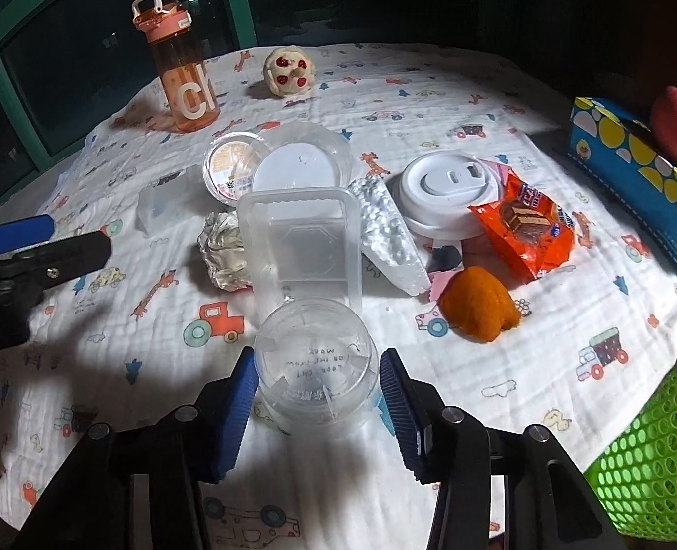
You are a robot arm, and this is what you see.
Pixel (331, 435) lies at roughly 14 centimeters from the camera.
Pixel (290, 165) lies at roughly 25 centimeters from the camera.
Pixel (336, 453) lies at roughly 14 centimeters from the camera.
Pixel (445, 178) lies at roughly 22 centimeters from the camera.
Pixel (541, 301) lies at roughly 18 centimeters from the camera.
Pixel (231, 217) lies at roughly 17 centimeters from the camera.
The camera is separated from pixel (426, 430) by 7 centimeters.
